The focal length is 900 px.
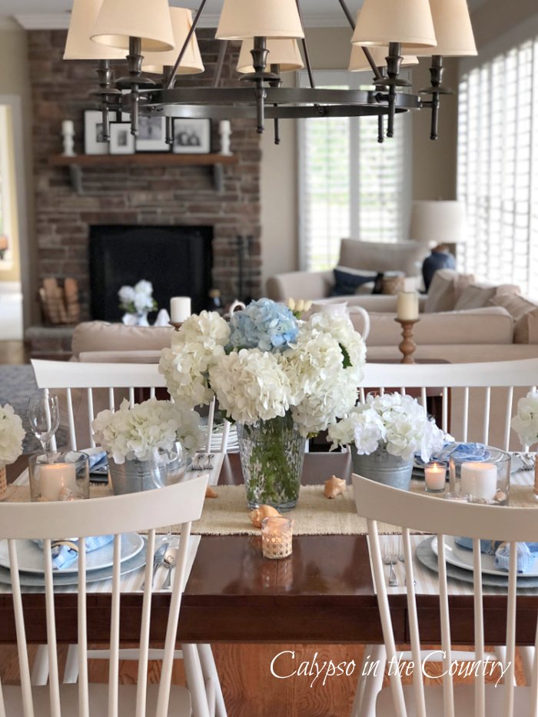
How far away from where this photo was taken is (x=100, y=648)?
8.14 feet

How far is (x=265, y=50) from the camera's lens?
65.2 inches

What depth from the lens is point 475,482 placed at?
173 centimetres

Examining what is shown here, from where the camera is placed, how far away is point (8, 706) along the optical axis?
5.24 ft

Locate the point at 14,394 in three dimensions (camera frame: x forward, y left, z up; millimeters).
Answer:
(6434, 1815, -258)

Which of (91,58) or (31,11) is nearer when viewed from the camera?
(91,58)

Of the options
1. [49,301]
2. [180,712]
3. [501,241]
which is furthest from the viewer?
[49,301]

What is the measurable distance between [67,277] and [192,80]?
20.5ft

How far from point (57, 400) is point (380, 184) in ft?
22.8

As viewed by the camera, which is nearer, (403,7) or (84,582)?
(84,582)

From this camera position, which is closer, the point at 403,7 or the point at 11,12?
the point at 403,7

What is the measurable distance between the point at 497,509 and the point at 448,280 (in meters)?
5.02

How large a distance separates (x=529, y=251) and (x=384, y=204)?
2.96 meters

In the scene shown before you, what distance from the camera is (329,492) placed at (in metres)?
1.94

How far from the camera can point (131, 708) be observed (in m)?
1.59

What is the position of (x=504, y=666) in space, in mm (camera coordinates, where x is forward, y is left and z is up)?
(1933, -506, -662)

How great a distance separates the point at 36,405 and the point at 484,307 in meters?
3.20

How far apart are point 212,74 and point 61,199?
21.0ft

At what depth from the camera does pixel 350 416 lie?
72.2 inches

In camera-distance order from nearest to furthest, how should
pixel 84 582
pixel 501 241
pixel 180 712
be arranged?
pixel 84 582 < pixel 180 712 < pixel 501 241

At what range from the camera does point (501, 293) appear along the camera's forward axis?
4.84 metres

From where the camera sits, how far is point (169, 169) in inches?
322

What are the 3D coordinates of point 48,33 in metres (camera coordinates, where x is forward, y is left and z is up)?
(7.95, 1.94, 2.87)
